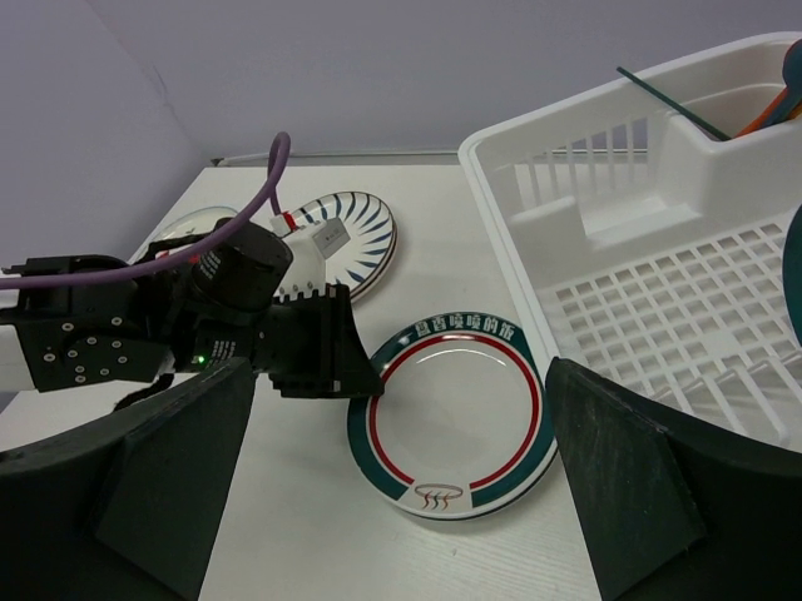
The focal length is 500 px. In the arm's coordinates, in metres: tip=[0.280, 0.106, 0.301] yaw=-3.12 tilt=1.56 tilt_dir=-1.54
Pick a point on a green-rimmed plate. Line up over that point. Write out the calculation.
Green-rimmed plate: at (455, 441)
Spot straight below the gripper: (530, 571)
Offset right in the image ~ -0.049 m
Offset up in the image ~ 0.107 m
Image right, in the arm's axes = (cos(yaw), sin(yaw)) = (cos(-3.12), sin(-3.12)) = (-1.000, -0.022)
Image up, in the arm's axes = (-sin(yaw), cos(yaw)) = (0.022, -1.000)
Move = offset right * image right + offset up * image up = -0.049 * (-1.000, -0.022) + 0.107 * (0.022, -1.000) = (0.051, -0.106) m
Target = tip + move = (0.280, 0.106) + (0.051, -0.106) = (0.331, 0.000) m
Length of the move = sqrt(0.051**2 + (-0.106)**2) = 0.118 m
Lined up already (within 0.02 m)? 0.118 >= 0.02, so no
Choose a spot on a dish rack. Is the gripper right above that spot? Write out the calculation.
Dish rack: at (635, 228)
Spot straight below the gripper: (530, 571)
Offset right in the image ~ 0.152 m
Offset up in the image ~ 0.280 m
Image right, in the arm's axes = (cos(yaw), sin(yaw)) = (cos(-3.12), sin(-3.12)) = (-1.000, -0.022)
Image up, in the arm's axes = (-sin(yaw), cos(yaw)) = (0.022, -1.000)
Move = offset right * image right + offset up * image up = 0.152 * (-1.000, -0.022) + 0.280 * (0.022, -1.000) = (-0.146, -0.283) m
Target = tip + move = (0.280, 0.106) + (-0.146, -0.283) = (0.134, -0.177) m
Length of the move = sqrt((-0.146)**2 + (-0.283)**2) = 0.318 m
Lined up (within 0.02 m)? 0.318 >= 0.02, so no
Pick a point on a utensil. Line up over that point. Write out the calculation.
Utensil: at (633, 78)
Spot straight below the gripper: (530, 571)
Offset right in the image ~ 0.172 m
Offset up in the image ~ 0.357 m
Image right, in the arm's axes = (cos(yaw), sin(yaw)) = (cos(-3.12), sin(-3.12)) = (-1.000, -0.022)
Image up, in the arm's axes = (-sin(yaw), cos(yaw)) = (0.022, -1.000)
Move = offset right * image right + offset up * image up = 0.172 * (-1.000, -0.022) + 0.357 * (0.022, -1.000) = (-0.164, -0.361) m
Target = tip + move = (0.280, 0.106) + (-0.164, -0.361) = (0.116, -0.255) m
Length of the move = sqrt((-0.164)**2 + (-0.361)**2) = 0.397 m
Lined up already (within 0.02 m)? 0.397 >= 0.02, so no
